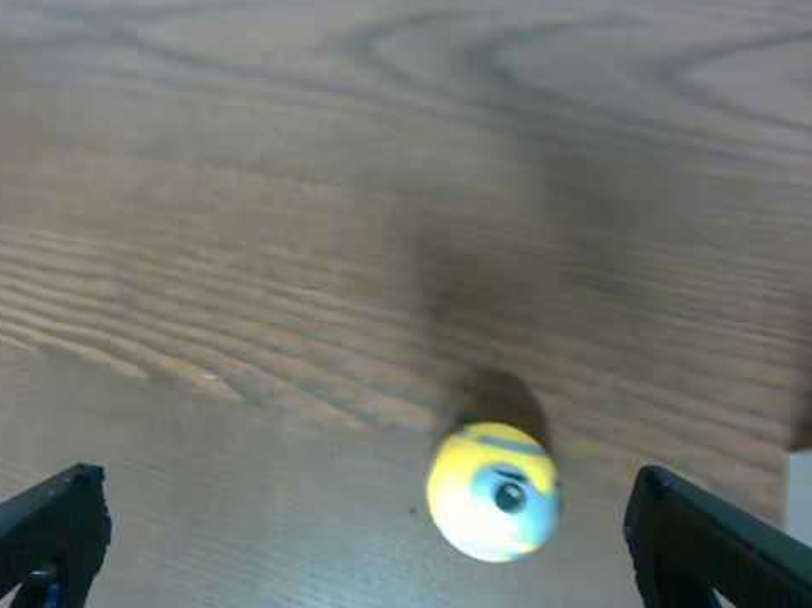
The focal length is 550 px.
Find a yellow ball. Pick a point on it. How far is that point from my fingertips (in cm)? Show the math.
Where the fingertips would meet: at (353, 498), depth ≈ 9.5 cm
Yellow ball: at (493, 479), depth ≈ 22.3 cm
Forward = object depth − fingertip depth = 22.3 − 9.5 = 12.8 cm
Right of the fingertips ≈ 5.5 cm
Down from the fingertips ≈ 3.8 cm
Straight-line distance = √(forward² + right² + down²) = √(12.8² + 5.5² + 3.8²) = 14.4 cm
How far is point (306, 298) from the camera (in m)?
0.32
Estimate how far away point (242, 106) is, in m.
0.38
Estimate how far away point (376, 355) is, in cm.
30.6
